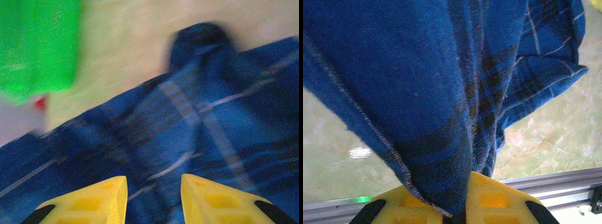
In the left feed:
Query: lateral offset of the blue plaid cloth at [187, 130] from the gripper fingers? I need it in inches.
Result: Right: 1.3in.
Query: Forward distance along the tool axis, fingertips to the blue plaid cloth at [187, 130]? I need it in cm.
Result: Approximately 8.2cm.
